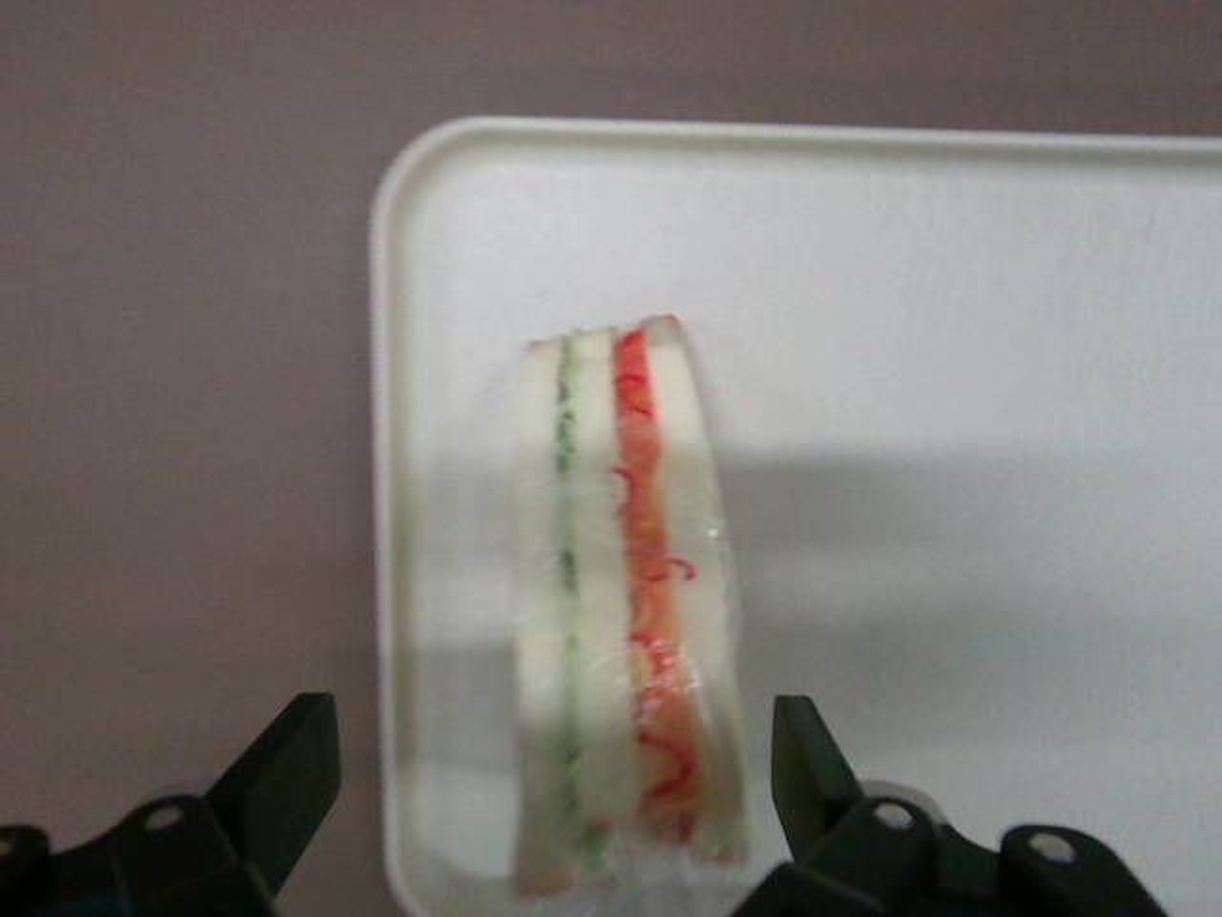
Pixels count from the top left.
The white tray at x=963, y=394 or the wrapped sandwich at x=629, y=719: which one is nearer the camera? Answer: The wrapped sandwich.
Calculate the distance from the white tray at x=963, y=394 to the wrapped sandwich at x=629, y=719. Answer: 14.9 cm.
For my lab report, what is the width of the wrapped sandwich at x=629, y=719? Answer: 4.8 cm.
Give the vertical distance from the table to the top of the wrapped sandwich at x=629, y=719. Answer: 9.8 cm.
